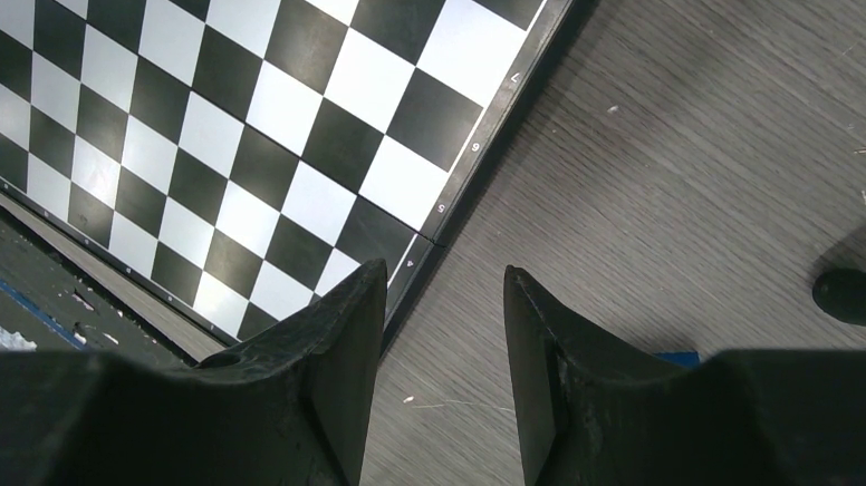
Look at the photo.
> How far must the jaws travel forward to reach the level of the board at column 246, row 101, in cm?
9.9 cm more.
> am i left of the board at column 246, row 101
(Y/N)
N.
